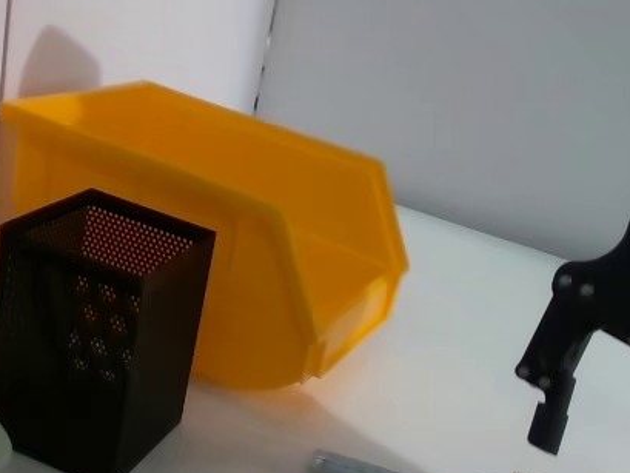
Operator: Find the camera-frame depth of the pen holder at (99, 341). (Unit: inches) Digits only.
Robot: 15.8
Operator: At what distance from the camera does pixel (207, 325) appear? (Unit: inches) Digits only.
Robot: 20.2
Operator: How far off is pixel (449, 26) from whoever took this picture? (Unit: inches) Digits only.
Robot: 34.1
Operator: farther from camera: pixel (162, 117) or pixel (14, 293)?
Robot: pixel (162, 117)
